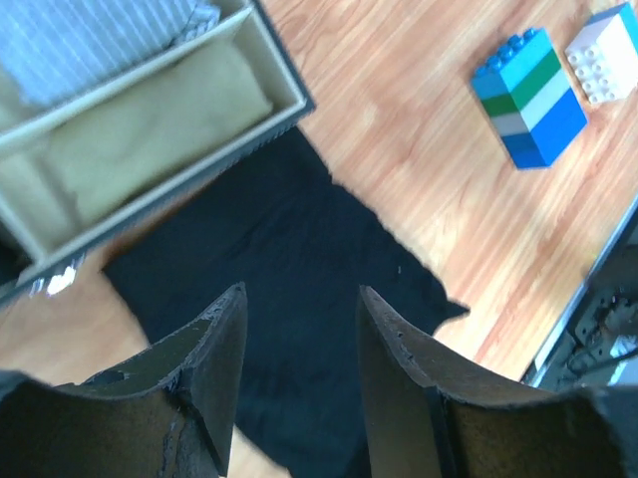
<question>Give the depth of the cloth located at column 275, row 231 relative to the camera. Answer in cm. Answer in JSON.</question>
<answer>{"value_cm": 29.5}</answer>
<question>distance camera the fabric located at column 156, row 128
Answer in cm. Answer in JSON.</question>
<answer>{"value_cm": 22.2}</answer>
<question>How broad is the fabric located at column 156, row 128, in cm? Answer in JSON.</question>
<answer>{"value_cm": 4.7}</answer>
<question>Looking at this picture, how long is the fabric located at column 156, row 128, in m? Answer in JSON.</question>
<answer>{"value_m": 0.113}</answer>
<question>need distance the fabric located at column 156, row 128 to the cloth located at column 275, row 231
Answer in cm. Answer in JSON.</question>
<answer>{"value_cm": 10.6}</answer>
